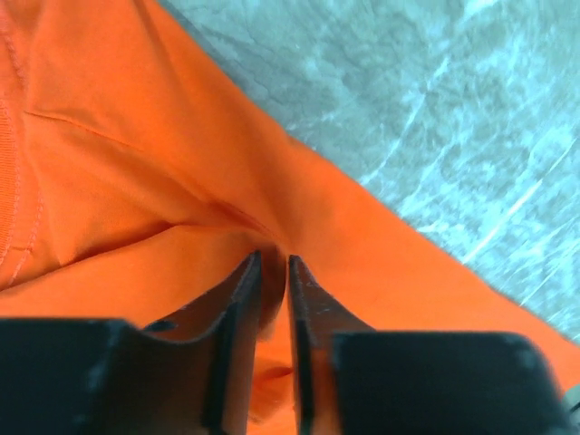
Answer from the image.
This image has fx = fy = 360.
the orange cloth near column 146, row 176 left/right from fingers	left 6 cm
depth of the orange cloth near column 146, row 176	15 cm
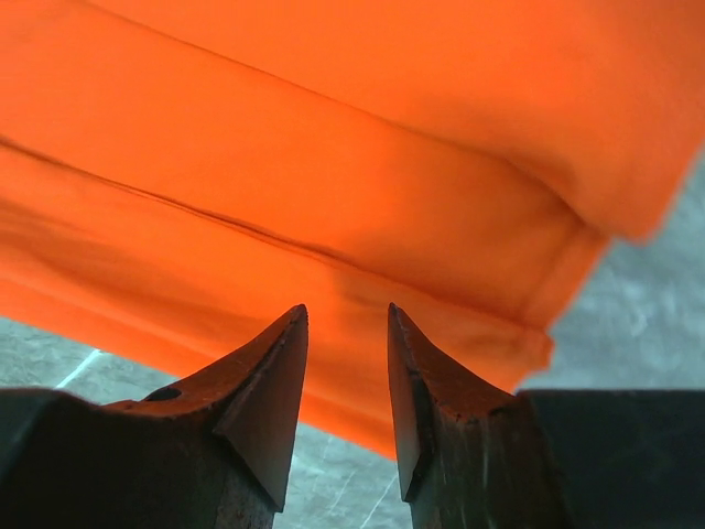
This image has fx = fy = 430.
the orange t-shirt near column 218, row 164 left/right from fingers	left 5 cm
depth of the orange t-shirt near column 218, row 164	16 cm
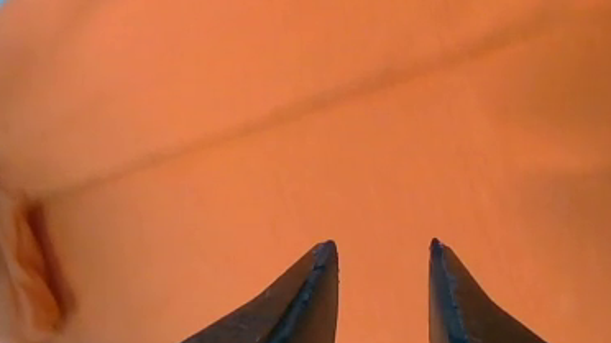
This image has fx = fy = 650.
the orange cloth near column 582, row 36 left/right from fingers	right 5 cm
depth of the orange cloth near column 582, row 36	16 cm
